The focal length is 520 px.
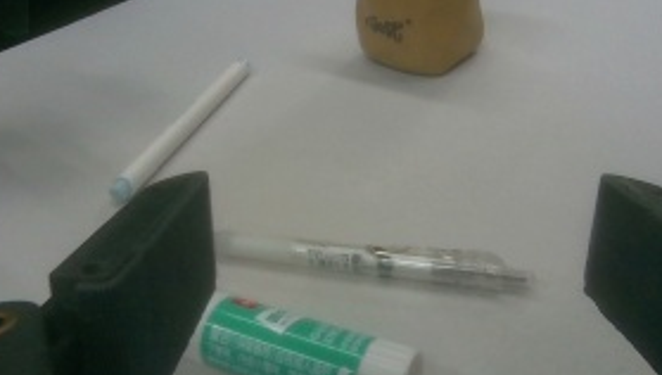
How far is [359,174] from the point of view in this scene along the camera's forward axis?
0.27m

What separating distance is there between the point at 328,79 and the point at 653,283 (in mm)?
297

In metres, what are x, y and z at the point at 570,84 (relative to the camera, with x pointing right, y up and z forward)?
(0.143, 0.061, 0.298)

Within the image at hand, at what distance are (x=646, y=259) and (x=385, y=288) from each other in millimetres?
141

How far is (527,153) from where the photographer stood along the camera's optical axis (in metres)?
0.26

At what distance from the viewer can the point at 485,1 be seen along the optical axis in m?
0.41

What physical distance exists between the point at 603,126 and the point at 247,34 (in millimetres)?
292

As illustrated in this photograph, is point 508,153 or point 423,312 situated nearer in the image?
point 423,312

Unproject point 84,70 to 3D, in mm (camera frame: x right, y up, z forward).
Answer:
(-204, 98, 432)

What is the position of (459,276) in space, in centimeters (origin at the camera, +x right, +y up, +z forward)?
(4.9, -3.4, 19.7)

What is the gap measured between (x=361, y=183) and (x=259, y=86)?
0.447 ft

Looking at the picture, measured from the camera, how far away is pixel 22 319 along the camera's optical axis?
0.214 feet

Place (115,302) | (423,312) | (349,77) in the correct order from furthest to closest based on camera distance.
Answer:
(349,77)
(423,312)
(115,302)

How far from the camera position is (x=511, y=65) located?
1.066 feet

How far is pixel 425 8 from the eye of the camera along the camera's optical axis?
0.30 meters

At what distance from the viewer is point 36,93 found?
0.41 metres

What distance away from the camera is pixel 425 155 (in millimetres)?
269

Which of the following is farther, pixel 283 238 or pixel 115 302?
pixel 283 238

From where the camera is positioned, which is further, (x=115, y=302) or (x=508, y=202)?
(x=508, y=202)

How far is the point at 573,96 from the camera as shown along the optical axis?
0.942ft

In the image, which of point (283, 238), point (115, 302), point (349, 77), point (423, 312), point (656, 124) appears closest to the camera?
point (115, 302)

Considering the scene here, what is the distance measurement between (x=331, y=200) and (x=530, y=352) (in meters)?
0.12

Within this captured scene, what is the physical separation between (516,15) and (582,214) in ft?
0.72
